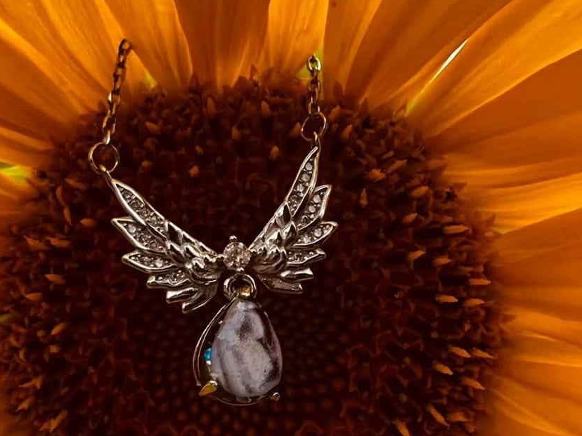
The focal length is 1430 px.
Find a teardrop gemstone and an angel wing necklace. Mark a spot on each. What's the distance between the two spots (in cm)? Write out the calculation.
Teardrop gemstone: pixel (240, 354), depth ~ 19.5 cm
Angel wing necklace: pixel (228, 271), depth ~ 20.0 cm
Offset in the image plane ~ 1.1 cm
Depth offset = 20.0 - 19.5 = 0.5 cm
Straight-line distance = sqrt(offset in the image plane**2 + depth offset**2) = sqrt(1.1**2 + 0.5**2) = 1.2 cm
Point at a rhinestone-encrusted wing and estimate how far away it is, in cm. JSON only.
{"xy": [294, 232], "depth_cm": 19.8}
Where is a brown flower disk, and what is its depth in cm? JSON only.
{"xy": [331, 334], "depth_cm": 21.6}
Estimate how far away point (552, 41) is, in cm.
19.4
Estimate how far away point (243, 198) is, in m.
0.207
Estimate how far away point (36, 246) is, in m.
0.212
